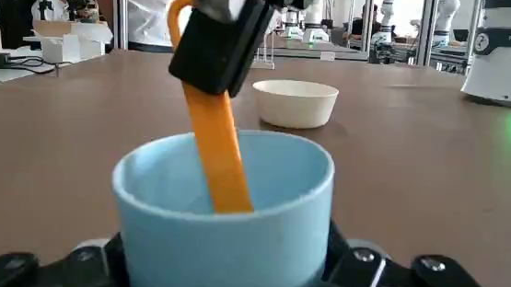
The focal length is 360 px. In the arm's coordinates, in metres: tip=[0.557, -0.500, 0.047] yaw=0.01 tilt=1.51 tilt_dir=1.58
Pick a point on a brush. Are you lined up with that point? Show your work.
Brush: pixel (216, 146)
Going straight down, the gripper lands at: (236, 212)
Offset right in the picture ≈ -0.007 m
Offset up in the picture ≈ -0.017 m (as if seen from straight overhead; perspective puts the point's pixel above the landing spot)
Picture right, in the arm's axes = (cos(yaw), sin(yaw)) = (cos(0.01), sin(0.01)) = (1.000, 0.010)
Picture up, in the arm's axes = (-sin(yaw), cos(yaw)) = (-0.010, 1.000)
Move = offset right * picture right + offset up * picture up = -0.007 * (1.000, 0.010) + (-0.017) * (-0.010, 1.000) = (-0.007, -0.017) m
Goal = tip + move = (0.557, -0.500) + (-0.007, -0.017) = (0.550, -0.517) m
Distance to move = sqrt((-0.007)^2 + (-0.017)^2) = 0.018 m
Lined up (within 0.02 m)? 0.018 < 0.02, so yes
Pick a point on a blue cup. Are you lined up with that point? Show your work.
Blue cup: pixel (226, 235)
Going straight down, the gripper lands at: (236, 212)
Offset right in the picture ≈ 0.001 m
Offset up in the picture ≈ -0.066 m
Picture right, in the arm's axes = (cos(yaw), sin(yaw)) = (cos(0.01), sin(0.01)) = (1.000, 0.010)
Picture up, in the arm's axes = (-sin(yaw), cos(yaw)) = (-0.010, 1.000)
Move = offset right * picture right + offset up * picture up = 0.001 * (1.000, 0.010) + (-0.066) * (-0.010, 1.000) = (0.002, -0.066) m
Goal = tip + move = (0.557, -0.500) + (0.002, -0.066) = (0.559, -0.566) m
Distance to move = sqrt(0.002^2 + (-0.066)^2) = 0.066 m
Lined up (within 0.02 m)? 0.066 >= 0.02, so no
